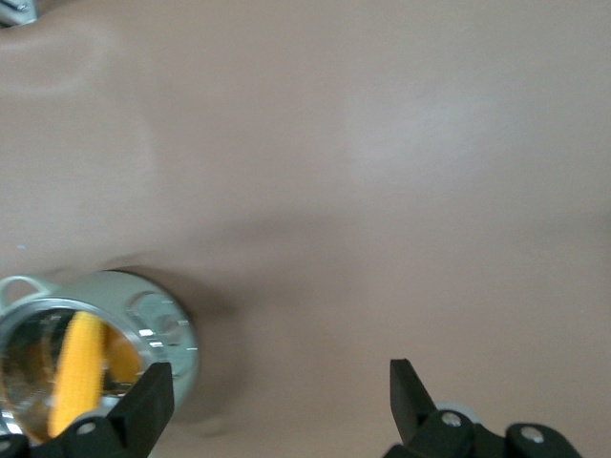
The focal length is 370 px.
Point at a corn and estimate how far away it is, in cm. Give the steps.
Location: (77, 390)
Edge pixels: (58, 372), (101, 379)
Span in the image = sqrt((101 - 58)**2 + (379 - 372)**2) = 44 px
True span ~ 5.1 cm
Depth = focal length * true span / span in the image = 370 * 5.1 / 44 = 42.9 cm
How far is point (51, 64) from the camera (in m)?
0.53
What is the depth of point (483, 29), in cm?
46.8
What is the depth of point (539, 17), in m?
0.46
